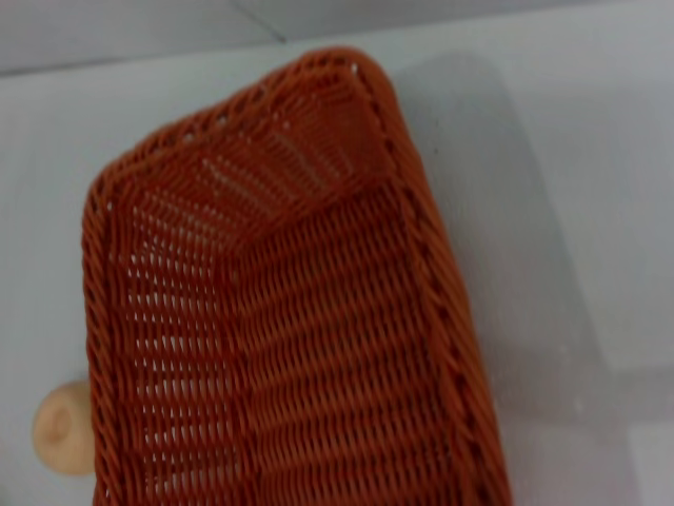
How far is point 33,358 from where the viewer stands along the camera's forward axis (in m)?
0.52

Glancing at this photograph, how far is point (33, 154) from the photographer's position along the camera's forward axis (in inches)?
22.62

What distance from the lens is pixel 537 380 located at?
1.007 ft

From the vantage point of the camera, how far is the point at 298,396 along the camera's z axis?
368 millimetres

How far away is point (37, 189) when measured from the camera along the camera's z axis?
0.56 meters

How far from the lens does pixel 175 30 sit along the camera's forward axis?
0.45m

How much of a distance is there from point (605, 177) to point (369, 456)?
0.605ft

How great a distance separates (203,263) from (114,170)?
0.258 feet

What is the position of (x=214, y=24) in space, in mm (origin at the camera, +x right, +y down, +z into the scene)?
(-86, -153, 427)

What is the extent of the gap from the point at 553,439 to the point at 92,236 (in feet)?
0.90

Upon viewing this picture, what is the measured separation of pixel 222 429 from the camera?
0.38 metres

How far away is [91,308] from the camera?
0.37 meters

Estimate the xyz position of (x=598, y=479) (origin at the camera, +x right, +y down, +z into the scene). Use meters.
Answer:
(0.113, 0.100, 0.287)

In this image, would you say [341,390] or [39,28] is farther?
[39,28]

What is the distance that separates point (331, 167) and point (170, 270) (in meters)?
0.12

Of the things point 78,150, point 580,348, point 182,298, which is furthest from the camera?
point 78,150

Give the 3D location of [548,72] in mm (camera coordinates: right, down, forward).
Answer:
(106, -95, 334)

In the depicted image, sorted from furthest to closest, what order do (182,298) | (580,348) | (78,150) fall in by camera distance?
1. (78,150)
2. (182,298)
3. (580,348)

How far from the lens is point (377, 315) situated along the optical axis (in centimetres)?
35.0

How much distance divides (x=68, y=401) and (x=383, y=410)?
0.23 meters

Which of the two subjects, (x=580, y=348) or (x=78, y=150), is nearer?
(x=580, y=348)

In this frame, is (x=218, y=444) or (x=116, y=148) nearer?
(x=218, y=444)

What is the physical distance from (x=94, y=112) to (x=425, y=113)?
0.31 m
